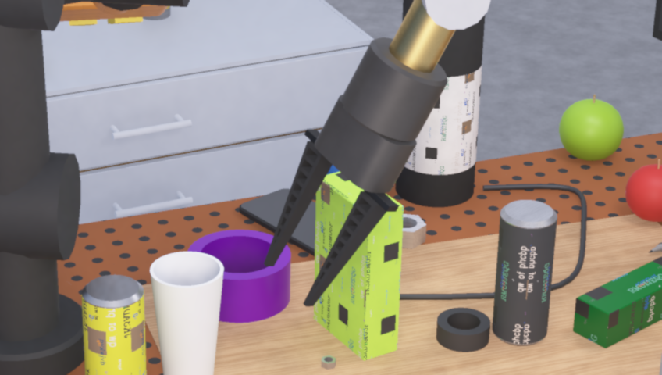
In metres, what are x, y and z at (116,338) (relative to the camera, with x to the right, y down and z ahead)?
(-0.182, 0.129, 1.551)

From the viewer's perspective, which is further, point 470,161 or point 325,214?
point 470,161

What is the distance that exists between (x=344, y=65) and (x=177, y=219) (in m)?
0.898

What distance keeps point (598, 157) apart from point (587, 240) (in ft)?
0.596

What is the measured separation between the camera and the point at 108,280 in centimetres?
157.0

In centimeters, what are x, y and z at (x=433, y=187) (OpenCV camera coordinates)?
(11.2, 0.0, 198.7)

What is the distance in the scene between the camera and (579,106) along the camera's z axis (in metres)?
2.088

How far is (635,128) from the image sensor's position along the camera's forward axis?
13.468 feet

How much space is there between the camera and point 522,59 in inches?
175.15

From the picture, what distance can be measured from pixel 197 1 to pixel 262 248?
120.0 cm

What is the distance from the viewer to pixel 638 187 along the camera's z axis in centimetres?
194.9

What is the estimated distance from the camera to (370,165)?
4.877 feet

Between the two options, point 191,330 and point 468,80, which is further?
point 468,80

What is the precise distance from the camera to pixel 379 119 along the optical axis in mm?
1470

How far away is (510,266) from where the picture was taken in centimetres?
170.3

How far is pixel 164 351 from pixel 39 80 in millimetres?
276

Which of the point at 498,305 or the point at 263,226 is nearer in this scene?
the point at 498,305
